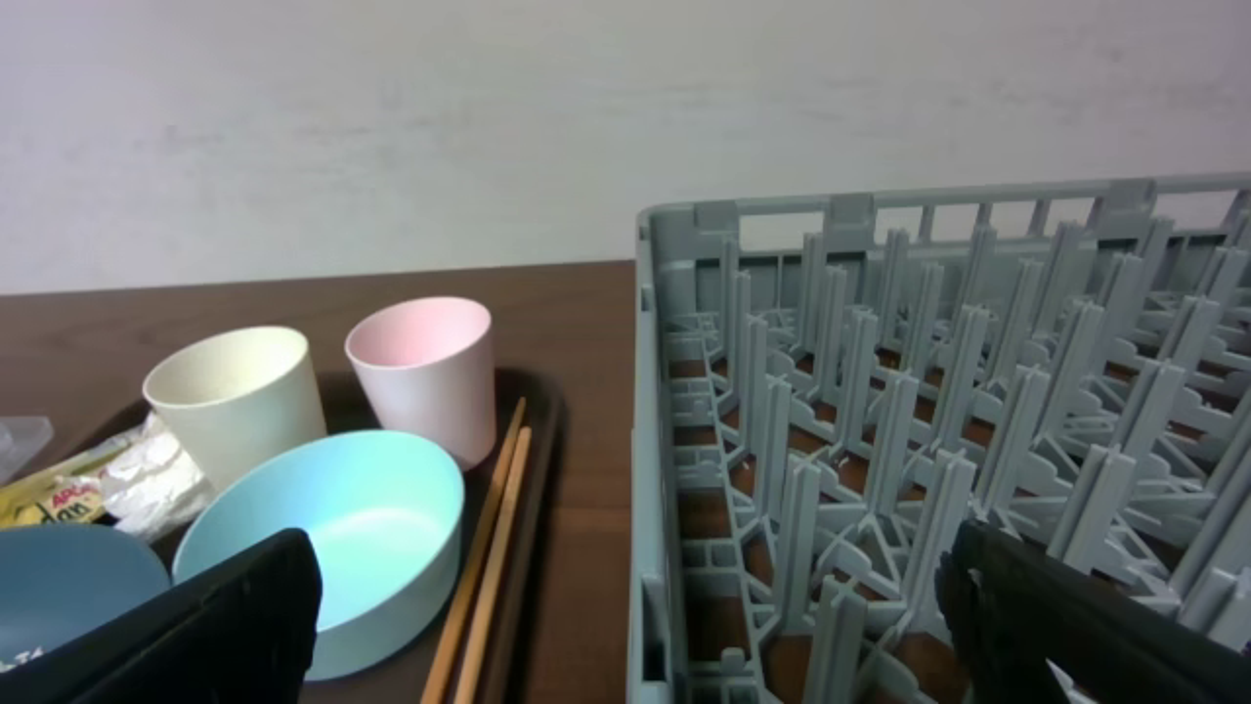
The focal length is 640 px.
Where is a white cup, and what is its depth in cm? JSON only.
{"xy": [255, 421], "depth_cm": 30.9}
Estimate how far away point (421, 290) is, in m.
0.600
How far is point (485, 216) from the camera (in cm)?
61.0
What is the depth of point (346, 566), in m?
0.306
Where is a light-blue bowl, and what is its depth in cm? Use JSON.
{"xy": [366, 487], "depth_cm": 33.5}
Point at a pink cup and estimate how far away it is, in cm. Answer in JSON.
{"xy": [419, 345], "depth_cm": 37.6}
